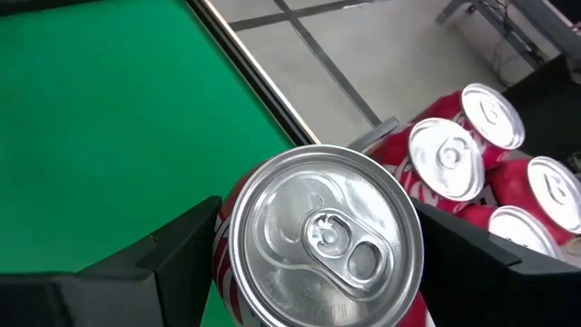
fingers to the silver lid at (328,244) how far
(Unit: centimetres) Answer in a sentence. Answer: The distance separating the silver lid at (328,244) from the fingertips is 3.2 centimetres.
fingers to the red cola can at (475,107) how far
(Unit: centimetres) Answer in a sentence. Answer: The distance separating the red cola can at (475,107) from the fingertips is 16.5 centimetres.
